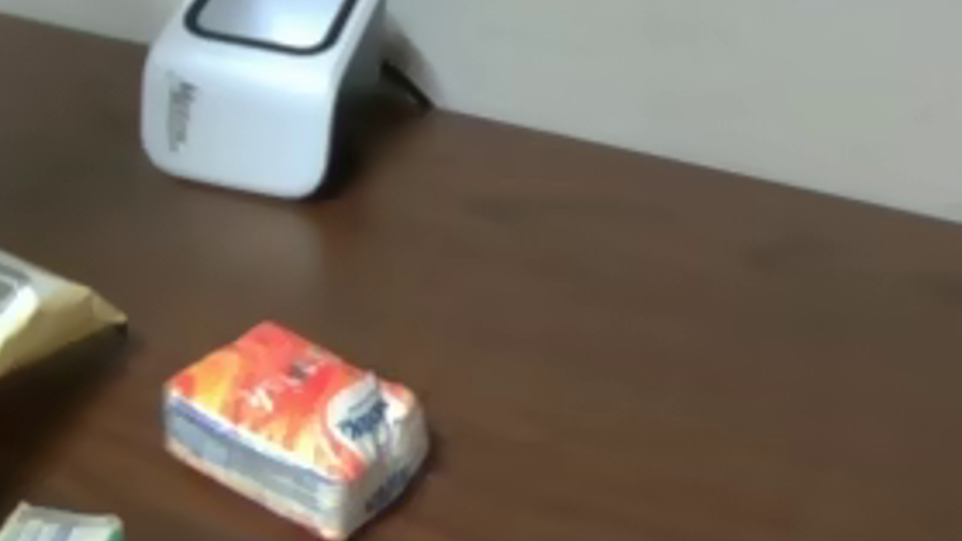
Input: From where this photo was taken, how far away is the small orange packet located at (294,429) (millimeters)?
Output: 333 millimeters
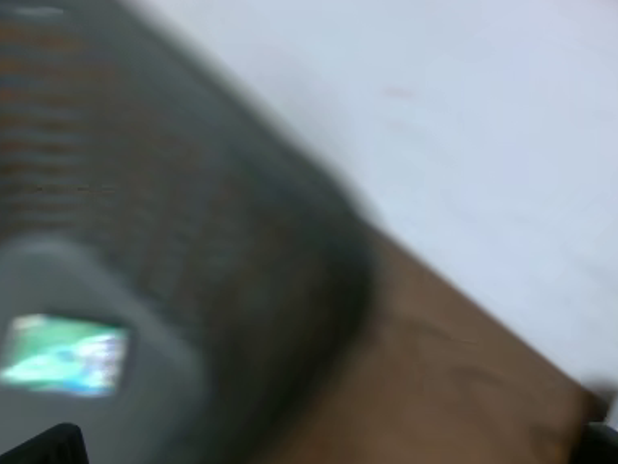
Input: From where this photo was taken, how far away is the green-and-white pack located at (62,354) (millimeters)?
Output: 429 millimeters
